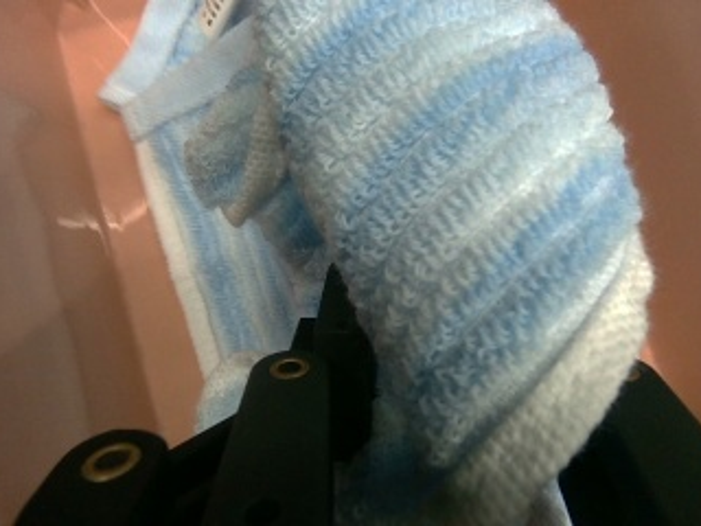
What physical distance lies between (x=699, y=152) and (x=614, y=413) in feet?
0.43

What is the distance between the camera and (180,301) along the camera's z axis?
0.17 meters

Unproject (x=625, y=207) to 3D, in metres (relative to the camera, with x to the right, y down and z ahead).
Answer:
(0.043, -0.009, 0.072)

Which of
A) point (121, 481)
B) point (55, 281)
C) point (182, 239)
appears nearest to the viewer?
point (121, 481)

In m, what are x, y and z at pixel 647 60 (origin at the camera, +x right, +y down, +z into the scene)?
(0.102, -0.070, 0.155)

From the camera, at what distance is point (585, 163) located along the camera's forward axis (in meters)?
0.07

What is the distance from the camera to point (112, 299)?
16.4 centimetres

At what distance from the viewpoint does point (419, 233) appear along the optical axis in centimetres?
7.0

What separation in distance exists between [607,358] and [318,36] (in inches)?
2.66

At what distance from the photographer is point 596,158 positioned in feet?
0.24

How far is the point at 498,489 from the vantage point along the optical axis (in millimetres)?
63

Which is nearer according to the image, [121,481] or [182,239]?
[121,481]

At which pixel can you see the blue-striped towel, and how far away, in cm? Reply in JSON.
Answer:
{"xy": [487, 220], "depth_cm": 6.8}

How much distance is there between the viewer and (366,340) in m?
0.08

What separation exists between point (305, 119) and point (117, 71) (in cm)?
12.8

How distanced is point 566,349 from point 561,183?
0.03 metres

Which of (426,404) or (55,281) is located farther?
(55,281)

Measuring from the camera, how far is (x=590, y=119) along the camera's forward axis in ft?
0.24
